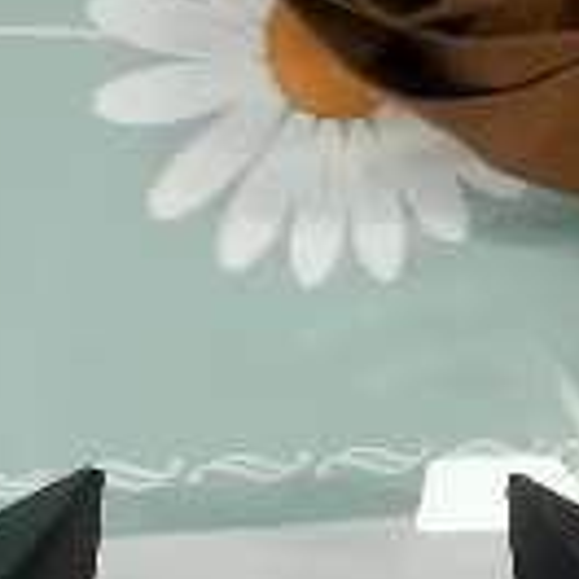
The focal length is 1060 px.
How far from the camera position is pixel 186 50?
26.2cm

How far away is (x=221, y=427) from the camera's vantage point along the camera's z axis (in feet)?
0.957

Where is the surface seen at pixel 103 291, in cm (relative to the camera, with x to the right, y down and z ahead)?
(-4.8, 0.1, 27.4)

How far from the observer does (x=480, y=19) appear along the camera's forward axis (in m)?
0.257

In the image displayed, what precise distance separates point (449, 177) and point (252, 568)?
0.127 meters

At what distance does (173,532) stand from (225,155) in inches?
4.28

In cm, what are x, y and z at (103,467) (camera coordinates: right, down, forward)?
(-5.1, 4.9, 28.8)

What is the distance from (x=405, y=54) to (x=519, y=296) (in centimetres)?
8.0

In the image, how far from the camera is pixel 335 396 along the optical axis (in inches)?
11.70

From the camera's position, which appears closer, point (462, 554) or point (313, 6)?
point (313, 6)

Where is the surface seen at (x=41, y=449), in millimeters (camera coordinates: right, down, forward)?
(-67, 43, 283)

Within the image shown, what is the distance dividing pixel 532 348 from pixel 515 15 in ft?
0.317

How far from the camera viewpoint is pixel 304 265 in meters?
0.283

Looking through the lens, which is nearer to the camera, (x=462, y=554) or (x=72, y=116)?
(x=72, y=116)

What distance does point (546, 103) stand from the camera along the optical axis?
0.845ft

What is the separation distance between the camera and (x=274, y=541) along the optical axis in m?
0.306

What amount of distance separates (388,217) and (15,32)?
10.5cm

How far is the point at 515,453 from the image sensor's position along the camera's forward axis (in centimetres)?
31.5

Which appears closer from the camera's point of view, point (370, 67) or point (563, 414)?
point (370, 67)

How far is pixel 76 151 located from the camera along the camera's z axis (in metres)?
0.263

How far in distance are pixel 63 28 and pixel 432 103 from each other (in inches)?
3.51
